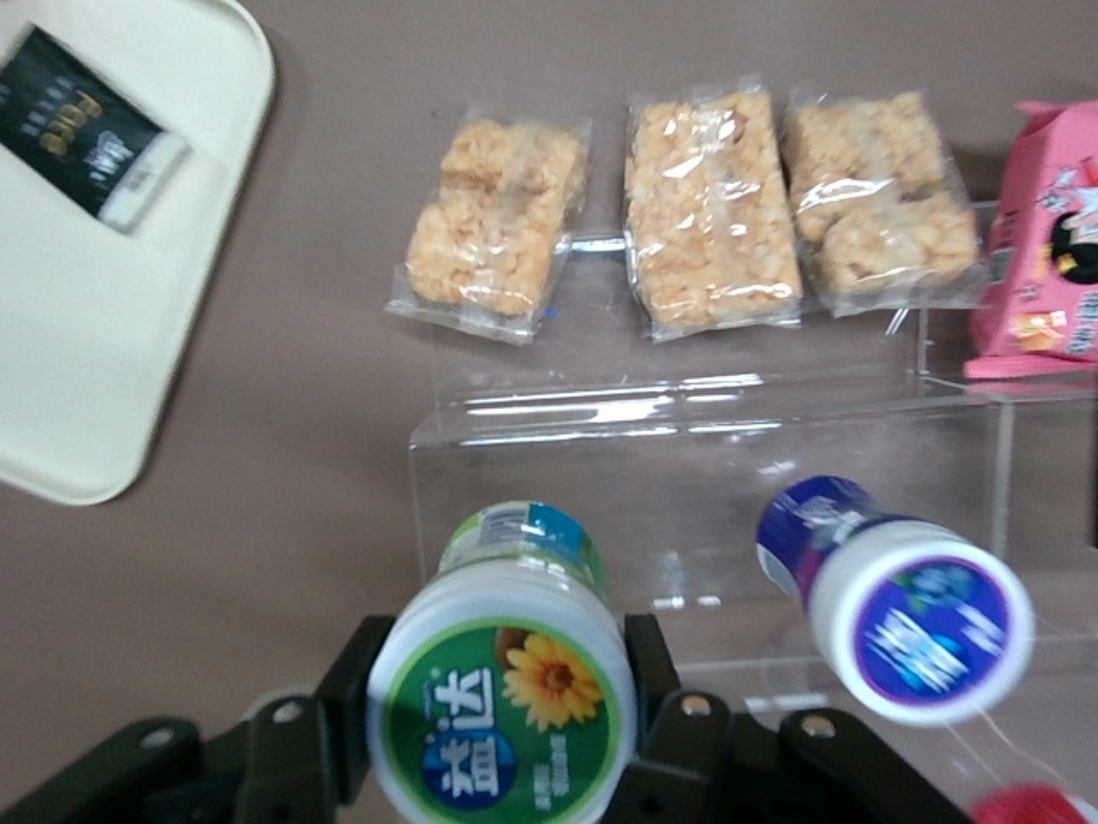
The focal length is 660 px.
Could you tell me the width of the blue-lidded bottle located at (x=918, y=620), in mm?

52 mm

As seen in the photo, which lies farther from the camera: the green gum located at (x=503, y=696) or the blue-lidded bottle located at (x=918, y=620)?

the blue-lidded bottle

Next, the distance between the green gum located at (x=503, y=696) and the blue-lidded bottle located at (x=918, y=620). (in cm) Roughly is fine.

12 cm

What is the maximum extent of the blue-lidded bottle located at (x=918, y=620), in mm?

92 mm

